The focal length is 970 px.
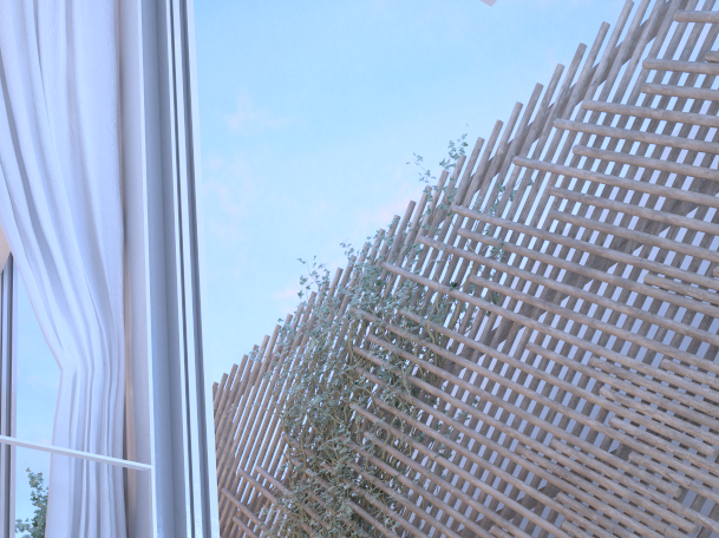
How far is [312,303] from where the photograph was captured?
541 centimetres

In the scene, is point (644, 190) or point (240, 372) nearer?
point (644, 190)

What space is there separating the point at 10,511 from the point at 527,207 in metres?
2.43

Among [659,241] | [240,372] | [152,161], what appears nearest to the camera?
[152,161]

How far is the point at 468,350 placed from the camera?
436 cm

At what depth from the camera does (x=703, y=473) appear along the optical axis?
312 cm

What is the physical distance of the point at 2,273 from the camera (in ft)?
14.9

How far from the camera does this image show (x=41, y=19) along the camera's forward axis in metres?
2.91

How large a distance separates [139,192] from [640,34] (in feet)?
7.83

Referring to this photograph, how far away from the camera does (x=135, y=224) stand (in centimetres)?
262

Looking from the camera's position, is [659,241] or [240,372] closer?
[659,241]

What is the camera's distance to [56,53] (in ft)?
9.55

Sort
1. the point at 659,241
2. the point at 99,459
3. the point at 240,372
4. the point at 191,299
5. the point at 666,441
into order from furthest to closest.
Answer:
the point at 240,372 → the point at 659,241 → the point at 666,441 → the point at 191,299 → the point at 99,459

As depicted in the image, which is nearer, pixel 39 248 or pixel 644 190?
pixel 39 248

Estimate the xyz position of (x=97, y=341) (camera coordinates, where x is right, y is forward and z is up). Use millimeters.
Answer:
(-619, 2423, -163)

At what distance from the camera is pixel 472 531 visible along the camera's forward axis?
3.99 m

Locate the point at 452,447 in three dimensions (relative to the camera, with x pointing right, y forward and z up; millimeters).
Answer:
(389, 4103, -695)

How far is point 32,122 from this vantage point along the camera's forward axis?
8.92 feet

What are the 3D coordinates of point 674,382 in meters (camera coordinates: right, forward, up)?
(1.05, 3.36, -0.36)

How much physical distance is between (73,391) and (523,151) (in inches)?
105

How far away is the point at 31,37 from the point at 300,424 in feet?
8.74

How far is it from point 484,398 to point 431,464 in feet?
1.39

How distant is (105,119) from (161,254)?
0.41m
